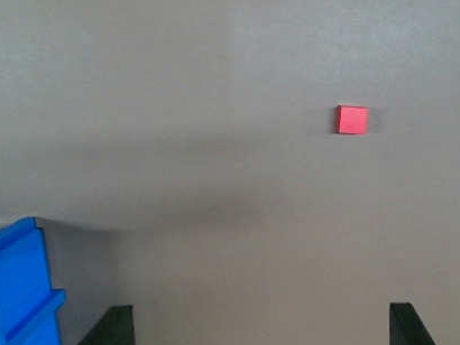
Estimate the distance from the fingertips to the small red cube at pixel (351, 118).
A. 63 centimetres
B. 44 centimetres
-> B.
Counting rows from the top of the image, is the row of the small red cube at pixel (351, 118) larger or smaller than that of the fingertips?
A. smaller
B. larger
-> A.
